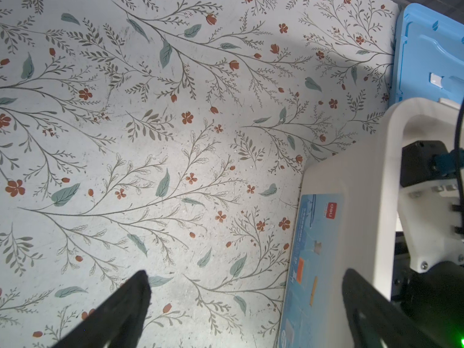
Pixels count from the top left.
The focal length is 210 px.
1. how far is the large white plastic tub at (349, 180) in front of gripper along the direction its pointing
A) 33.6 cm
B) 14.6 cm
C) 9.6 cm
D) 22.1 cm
C)
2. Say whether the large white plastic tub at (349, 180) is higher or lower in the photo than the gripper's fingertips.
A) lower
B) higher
B)
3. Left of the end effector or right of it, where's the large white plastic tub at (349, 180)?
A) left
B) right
B)
